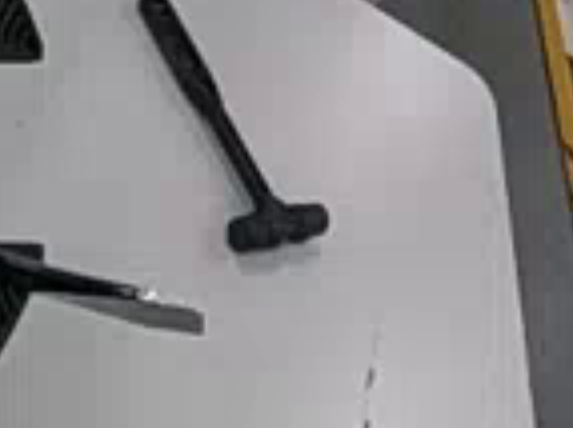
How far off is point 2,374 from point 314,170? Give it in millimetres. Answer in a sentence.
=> They're about 276 millimetres apart.
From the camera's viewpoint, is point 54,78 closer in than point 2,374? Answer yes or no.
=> no
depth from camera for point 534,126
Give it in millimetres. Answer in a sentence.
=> The depth is 2517 millimetres.
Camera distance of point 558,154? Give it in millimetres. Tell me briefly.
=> Maybe 2499 millimetres.
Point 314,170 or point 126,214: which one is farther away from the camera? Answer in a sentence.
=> Point 314,170, it's more distant.
